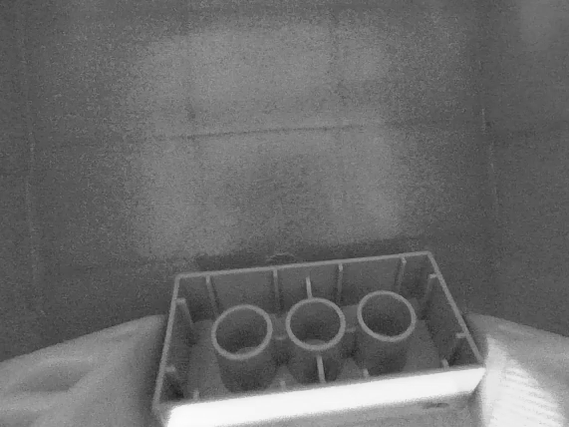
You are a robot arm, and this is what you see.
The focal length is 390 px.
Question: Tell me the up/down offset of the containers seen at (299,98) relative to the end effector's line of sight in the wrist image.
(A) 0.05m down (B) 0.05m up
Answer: (B) 0.05m up

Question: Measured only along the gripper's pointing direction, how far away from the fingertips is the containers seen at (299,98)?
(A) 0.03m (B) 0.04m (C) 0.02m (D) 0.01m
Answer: (B) 0.04m

